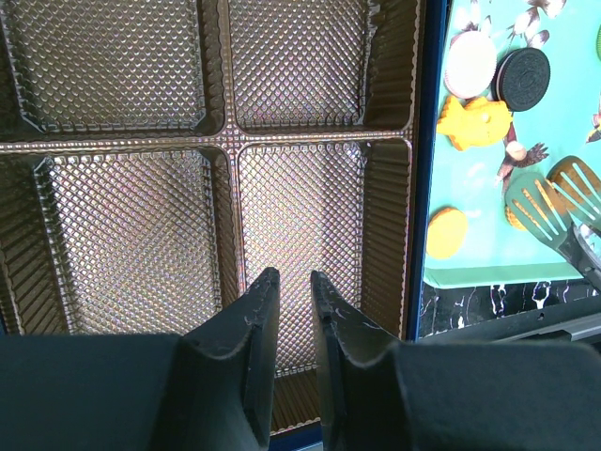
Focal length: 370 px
Input: If this image were spun half a turn, would the gripper appear right of the black cookie?
Output: yes
Input: If you swept your gaze across the photo from one side edge to the other, which edge, right or left, should you start from to reach the black cookie as early as possible?
Output: right
